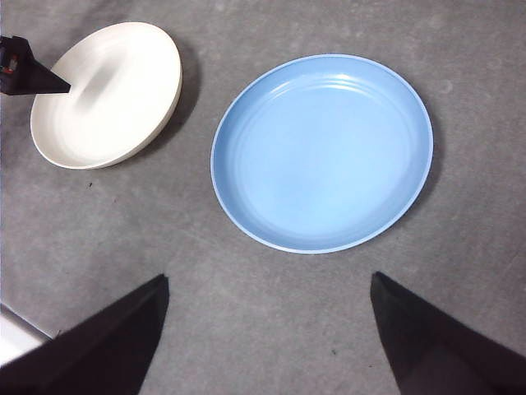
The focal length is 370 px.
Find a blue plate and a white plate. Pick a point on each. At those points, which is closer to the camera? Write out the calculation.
Blue plate: pixel (322, 151), depth ≈ 35.6 cm
White plate: pixel (107, 90), depth ≈ 46.1 cm
Compare the depths: 35.6 < 46.1
Answer: blue plate
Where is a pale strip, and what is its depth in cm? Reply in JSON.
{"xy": [12, 333], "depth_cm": 37.7}
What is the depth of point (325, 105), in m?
0.372
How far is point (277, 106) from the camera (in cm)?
38.4
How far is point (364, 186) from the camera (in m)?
0.332
